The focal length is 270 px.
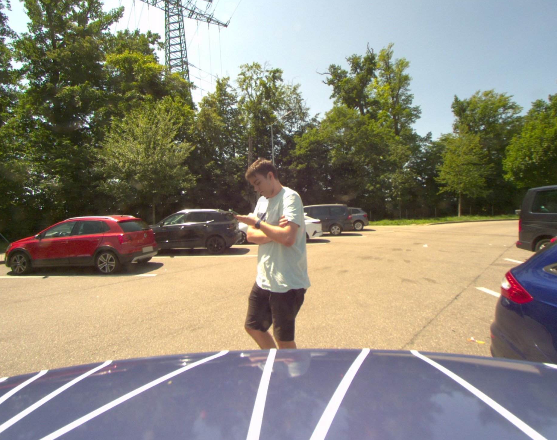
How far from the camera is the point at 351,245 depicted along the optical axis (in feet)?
38.7

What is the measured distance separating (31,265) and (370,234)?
1487cm

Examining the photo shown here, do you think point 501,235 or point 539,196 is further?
point 501,235

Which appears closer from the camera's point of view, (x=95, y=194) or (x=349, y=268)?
(x=349, y=268)

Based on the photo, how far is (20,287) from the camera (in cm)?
647

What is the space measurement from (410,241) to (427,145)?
32172mm

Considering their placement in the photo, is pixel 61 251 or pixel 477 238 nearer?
pixel 61 251

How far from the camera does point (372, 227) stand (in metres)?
20.0

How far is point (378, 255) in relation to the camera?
9.39 m

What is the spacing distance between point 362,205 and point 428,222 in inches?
321

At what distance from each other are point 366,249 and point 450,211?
30.4 m

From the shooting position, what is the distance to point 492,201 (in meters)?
36.3

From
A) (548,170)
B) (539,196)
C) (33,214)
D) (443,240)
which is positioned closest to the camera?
(539,196)

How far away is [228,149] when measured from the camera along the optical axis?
30256 millimetres

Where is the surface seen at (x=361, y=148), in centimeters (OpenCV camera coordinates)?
(836, -716, 2747)

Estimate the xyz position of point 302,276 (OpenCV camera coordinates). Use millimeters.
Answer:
(170, 404, 1982)

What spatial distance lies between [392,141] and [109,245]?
29.7 m

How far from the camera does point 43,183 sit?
67.9 feet

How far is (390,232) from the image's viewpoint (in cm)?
1668

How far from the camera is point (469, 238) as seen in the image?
43.7ft

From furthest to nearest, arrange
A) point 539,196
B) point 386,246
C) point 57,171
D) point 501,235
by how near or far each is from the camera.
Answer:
point 57,171, point 501,235, point 386,246, point 539,196

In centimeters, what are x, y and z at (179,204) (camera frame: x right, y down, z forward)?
(-782, -124, 2147)

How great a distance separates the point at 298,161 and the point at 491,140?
3166cm
